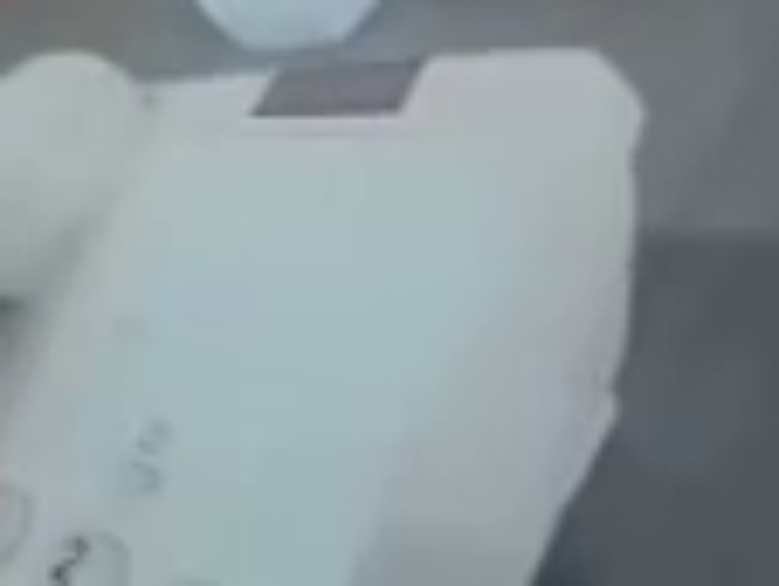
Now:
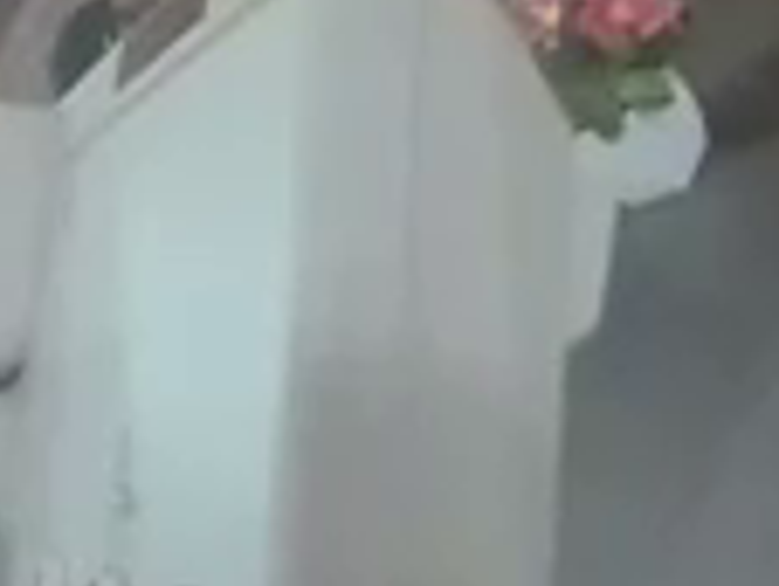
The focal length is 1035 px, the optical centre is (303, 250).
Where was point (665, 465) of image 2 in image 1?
hidden
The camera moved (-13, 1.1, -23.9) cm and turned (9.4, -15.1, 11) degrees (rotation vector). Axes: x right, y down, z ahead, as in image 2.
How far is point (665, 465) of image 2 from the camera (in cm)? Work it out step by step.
Same point in image 1: hidden, so can't triangulate
Estimated depth ≈ 45.5 cm
